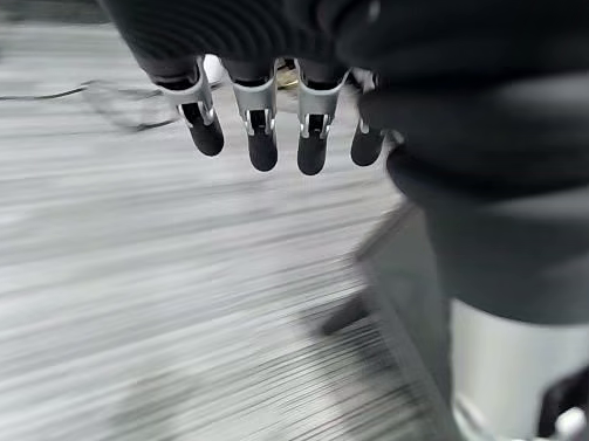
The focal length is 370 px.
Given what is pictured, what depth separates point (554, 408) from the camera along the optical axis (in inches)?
3.74

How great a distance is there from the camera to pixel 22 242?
0.60m

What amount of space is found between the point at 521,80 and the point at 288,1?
3.8cm

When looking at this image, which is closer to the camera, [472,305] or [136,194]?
[472,305]

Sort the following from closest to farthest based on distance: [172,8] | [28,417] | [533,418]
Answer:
1. [172,8]
2. [533,418]
3. [28,417]

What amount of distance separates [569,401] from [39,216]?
73.9 centimetres

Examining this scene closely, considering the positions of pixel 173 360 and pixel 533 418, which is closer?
pixel 533 418

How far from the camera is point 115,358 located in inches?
21.29

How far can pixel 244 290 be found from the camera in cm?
65.6

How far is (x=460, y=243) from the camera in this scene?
0.236ft

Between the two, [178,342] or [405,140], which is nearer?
[405,140]

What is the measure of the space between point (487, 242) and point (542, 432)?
73mm

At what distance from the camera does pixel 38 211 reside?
63.4 cm

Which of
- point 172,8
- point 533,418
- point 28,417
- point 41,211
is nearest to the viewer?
point 172,8

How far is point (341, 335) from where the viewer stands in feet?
2.18

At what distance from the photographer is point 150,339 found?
1.861 ft

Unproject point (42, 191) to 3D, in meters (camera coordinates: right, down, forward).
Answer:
(-0.449, -0.052, 0.655)

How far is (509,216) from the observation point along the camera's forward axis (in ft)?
0.20

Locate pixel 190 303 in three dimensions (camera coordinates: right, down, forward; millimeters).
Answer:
(-175, 140, 617)

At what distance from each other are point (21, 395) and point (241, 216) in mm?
434

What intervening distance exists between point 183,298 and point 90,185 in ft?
0.94

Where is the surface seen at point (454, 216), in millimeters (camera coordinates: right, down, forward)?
(30, -1, 68)

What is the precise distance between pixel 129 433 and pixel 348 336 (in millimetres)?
370
